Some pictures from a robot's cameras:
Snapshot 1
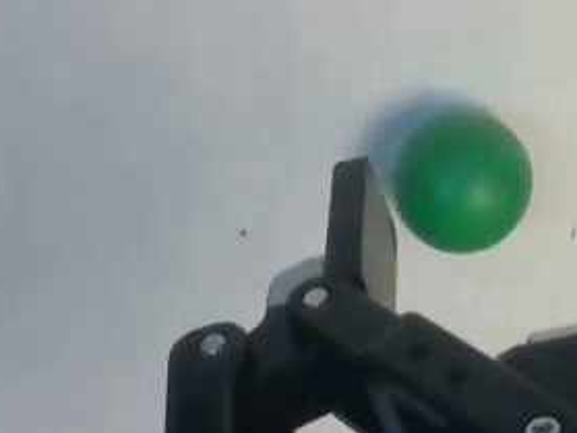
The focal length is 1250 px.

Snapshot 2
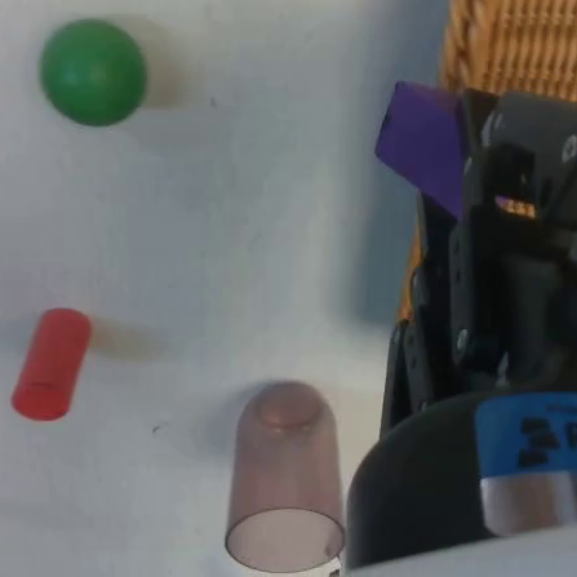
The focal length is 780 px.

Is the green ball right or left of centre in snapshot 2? Left
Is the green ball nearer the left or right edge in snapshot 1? Right
